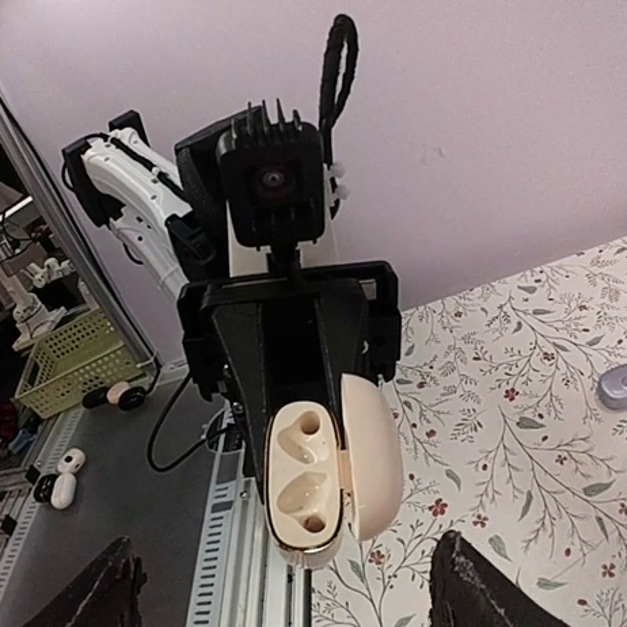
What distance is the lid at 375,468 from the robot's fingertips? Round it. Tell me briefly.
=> Something like 4 cm.
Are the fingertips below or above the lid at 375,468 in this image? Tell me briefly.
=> The fingertips appear below the lid at 375,468 in the image.
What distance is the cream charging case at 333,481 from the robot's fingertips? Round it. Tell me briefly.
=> Something like 4 cm.
